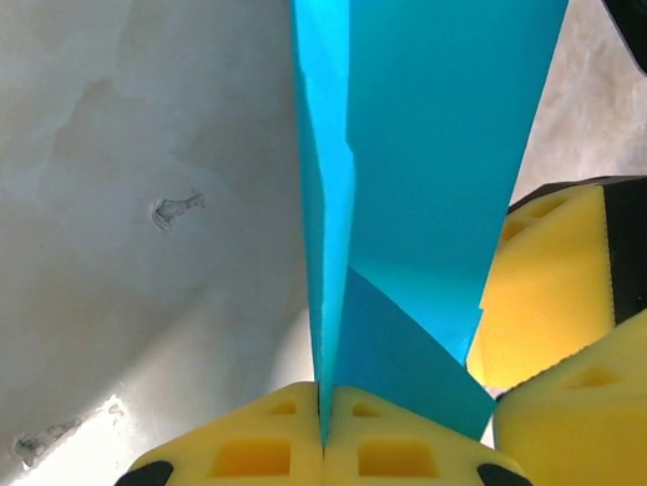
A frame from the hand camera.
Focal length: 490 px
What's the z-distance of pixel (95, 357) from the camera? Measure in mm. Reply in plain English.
From the lens, pixel (95, 357) is about 103 millimetres away.
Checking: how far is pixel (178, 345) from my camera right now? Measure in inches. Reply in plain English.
The camera is separated from pixel (178, 345) by 4.6 inches.
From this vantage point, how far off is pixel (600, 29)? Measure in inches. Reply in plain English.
In camera coordinates, pixel (600, 29) has a depth of 11.1 inches.
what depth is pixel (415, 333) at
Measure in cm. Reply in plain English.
Pixel (415, 333) lies at roughly 10.5 centimetres from the camera.
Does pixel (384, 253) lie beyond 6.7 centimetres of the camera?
Yes
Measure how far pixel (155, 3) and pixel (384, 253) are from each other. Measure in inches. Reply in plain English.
The distance from pixel (155, 3) to pixel (384, 253) is 3.2 inches.
